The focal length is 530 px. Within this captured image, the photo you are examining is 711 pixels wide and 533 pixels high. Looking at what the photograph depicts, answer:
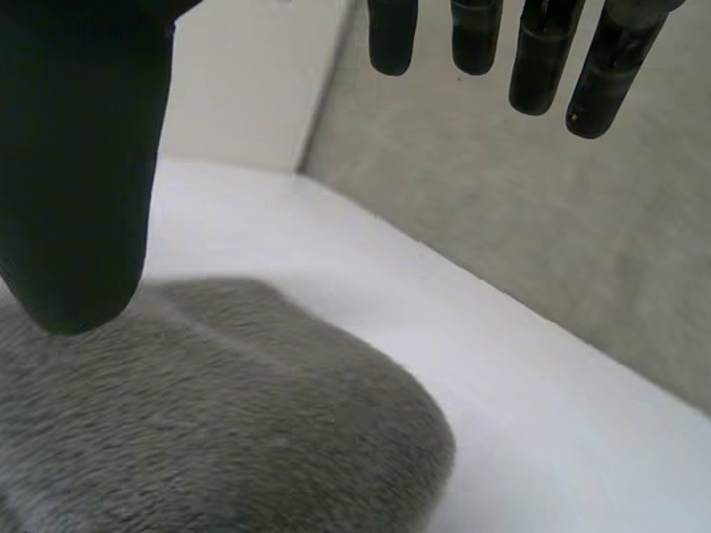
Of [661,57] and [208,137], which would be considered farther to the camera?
[208,137]

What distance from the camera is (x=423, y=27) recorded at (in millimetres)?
798

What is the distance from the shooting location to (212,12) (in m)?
0.739

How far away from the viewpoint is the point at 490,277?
735 millimetres

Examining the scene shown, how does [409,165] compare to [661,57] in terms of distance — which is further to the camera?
[409,165]

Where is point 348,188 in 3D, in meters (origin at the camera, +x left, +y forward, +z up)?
(0.012, 0.917, 0.137)

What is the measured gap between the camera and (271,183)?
853 millimetres

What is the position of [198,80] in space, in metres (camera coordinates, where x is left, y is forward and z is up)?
(0.233, 0.775, 0.277)

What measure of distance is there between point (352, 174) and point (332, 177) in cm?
4.8

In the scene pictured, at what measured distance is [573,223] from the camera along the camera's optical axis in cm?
65.4

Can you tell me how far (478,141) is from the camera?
743mm

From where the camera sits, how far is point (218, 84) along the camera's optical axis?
0.798 meters

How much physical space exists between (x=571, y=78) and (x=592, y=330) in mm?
320

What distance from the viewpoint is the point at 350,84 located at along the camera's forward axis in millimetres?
906

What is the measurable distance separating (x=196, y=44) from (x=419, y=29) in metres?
0.336

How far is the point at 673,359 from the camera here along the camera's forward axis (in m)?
0.582

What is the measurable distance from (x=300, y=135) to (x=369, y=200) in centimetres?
18.7

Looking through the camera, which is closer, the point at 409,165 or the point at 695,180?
the point at 695,180

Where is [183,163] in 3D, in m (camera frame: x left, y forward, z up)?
(0.262, 0.803, 0.158)

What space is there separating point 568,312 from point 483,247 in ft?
0.488

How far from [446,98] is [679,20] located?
1.023 ft
